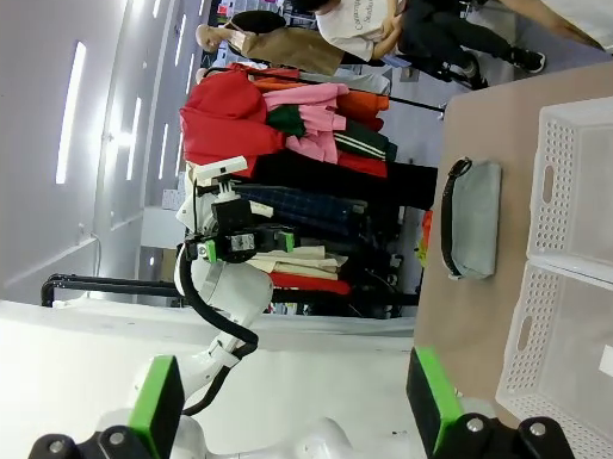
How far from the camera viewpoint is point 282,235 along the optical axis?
1.866 ft

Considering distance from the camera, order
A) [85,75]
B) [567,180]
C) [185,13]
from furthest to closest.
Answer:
[185,13] → [85,75] → [567,180]

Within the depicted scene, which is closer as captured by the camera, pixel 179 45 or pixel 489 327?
pixel 489 327

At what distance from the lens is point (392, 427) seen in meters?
2.03

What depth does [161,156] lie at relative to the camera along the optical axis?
5773 mm

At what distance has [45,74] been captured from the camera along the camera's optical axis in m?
2.24

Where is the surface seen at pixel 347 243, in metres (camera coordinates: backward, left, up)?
(-2.019, -0.192, -0.066)

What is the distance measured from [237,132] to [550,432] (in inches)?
69.75

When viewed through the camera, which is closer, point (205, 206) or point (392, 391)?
point (205, 206)

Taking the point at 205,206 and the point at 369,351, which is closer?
the point at 205,206

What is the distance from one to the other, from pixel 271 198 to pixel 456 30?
113.8 centimetres

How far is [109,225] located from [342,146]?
3234 millimetres

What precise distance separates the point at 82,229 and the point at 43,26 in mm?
1873

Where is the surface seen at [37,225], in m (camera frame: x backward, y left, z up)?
(-2.468, 1.760, 0.031)

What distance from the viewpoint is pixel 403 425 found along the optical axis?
80.63 inches

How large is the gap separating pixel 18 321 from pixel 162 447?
2009 millimetres

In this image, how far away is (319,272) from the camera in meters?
2.01

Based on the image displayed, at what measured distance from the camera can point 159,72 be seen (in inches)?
195.84

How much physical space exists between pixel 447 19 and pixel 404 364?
163.3 cm

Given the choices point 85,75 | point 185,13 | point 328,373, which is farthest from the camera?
point 185,13

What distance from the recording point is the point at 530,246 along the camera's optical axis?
543mm

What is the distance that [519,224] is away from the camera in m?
0.67

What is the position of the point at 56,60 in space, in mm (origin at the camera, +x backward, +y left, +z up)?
(-2353, 1617, 1119)
